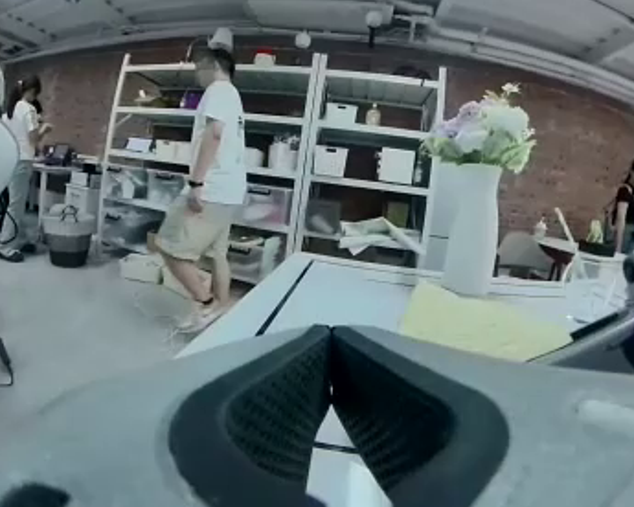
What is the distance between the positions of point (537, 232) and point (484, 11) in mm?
2337

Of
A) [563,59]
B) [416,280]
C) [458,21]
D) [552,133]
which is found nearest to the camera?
[416,280]

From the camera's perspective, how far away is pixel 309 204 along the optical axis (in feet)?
6.806

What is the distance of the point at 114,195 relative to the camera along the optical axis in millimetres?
2313

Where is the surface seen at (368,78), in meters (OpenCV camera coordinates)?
(0.403, -1.371, 1.864)

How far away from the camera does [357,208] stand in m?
2.684

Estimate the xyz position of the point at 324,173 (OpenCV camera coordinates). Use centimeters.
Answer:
(5.3, -60.3, 203.2)

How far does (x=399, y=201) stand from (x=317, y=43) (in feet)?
6.412

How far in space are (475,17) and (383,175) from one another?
2.126 metres

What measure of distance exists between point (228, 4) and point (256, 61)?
52.06 inches

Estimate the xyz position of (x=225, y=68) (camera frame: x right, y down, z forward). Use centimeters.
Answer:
(-54.2, -101.8, 130.1)

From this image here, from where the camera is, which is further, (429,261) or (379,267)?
(429,261)

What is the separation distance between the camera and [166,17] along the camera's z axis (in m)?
2.562

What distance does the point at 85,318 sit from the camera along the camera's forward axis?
5.182ft

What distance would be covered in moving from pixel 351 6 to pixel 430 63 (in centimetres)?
108.2

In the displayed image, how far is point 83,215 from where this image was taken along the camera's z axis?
2195 mm

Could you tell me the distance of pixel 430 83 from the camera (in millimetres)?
1792

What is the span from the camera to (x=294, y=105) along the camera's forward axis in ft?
8.454

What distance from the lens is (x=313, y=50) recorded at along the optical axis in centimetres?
245.8

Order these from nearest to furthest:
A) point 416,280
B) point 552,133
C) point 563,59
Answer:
point 416,280, point 563,59, point 552,133

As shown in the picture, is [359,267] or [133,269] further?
[133,269]

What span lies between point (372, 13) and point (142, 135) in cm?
287.7
